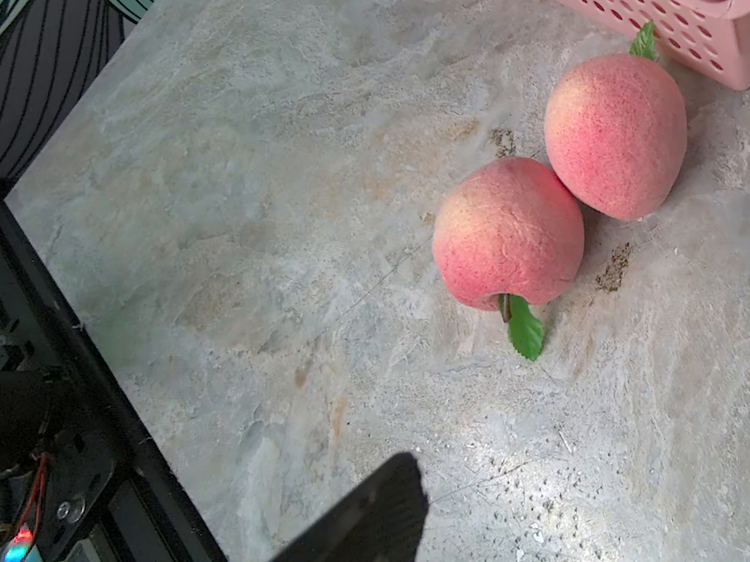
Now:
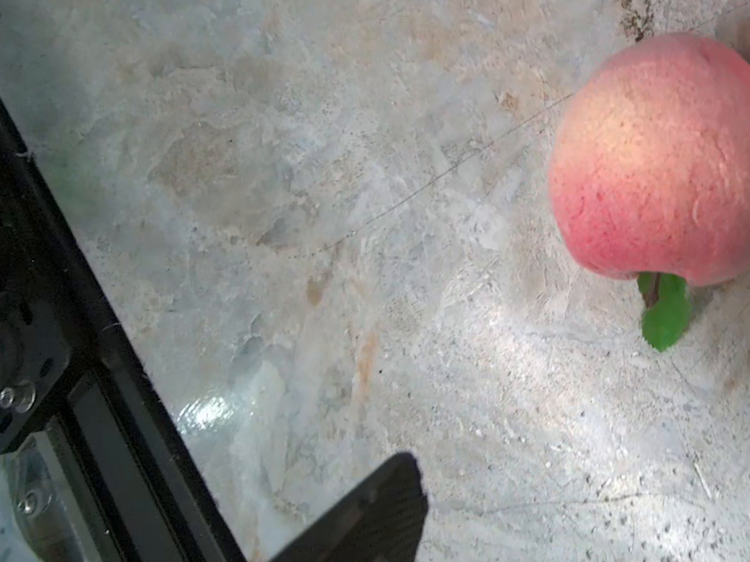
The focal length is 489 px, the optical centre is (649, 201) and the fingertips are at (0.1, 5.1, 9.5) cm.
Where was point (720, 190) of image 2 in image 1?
[516, 237]
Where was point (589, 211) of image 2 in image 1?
[450, 263]
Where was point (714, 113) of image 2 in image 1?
[509, 197]
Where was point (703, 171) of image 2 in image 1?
[504, 228]
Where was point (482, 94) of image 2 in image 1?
[411, 216]
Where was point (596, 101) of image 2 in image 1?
[450, 202]
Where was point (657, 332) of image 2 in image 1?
[526, 346]
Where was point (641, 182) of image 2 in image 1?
[472, 239]
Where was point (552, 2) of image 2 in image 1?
[453, 149]
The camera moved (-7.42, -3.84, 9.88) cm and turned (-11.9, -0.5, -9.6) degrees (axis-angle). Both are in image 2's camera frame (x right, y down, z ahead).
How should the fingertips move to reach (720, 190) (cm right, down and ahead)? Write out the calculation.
Same point in image 1: (516, 237)
Lens distortion: small
Without the rotation = (516, 237) rotated by (11.9, 0.5, 9.6) degrees = (524, 113)
Parallax in x = 524 - 720 = -196 px
Pixels from centre = 524 - 649 = -125 px
Depth = (focal length · move right - pixels from centre · move ahead) / parallax = (489 · (-7.42) - (-125) · 9.88) / (-196) = (-3628.38 - (-1235)) / (-196) = -2393.38 / (-196) = 12.2 cm
Right of the camera = (x - centre x) · depth / focal length = (720 - 649) · 12.2 / 489 = 1.8 cm
Down from the camera = (y - centre y) · depth / focal length = (190 - 201) · 12.2 / 489 = -0.3 cm
Offset = (right, down, depth) - fingertips = (1.8, -0.3, 12.2) - (0.1, 5.1, 9.5) = (1.7, -5.4, 2.7) cm
Between the fingers? no
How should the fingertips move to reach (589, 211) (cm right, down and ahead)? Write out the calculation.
Same point in image 1: (450, 263)
Lens distortion: small
Without the rotation = (450, 263) rotated by (11.9, 0.5, 9.6) degrees = (455, 128)
Parallax in x = 455 - 589 = -134 px
Pixels from centre = 455 - 649 = -194 px
Depth = (focal length · move right - pixels from centre · move ahead) / parallax = (489 · (-7.42) - (-194) · 9.88) / (-134) = (-3628.38 - (-1916.72)) / (-134) = -1711.66 / (-134) = 12.8 cm
Right of the camera = (x - centre x) · depth / focal length = (589 - 649) · 12.8 / 489 = -1.6 cm
Down from the camera = (y - centre y) · depth / focal length = (211 - 201) · 12.8 / 489 = 0.3 cm
Offset = (right, down, depth) - fingertips = (-1.6, 0.3, 12.8) - (0.1, 5.1, 9.5) = (-1.7, -4.8, 3.3) cm
Between the fingers? no
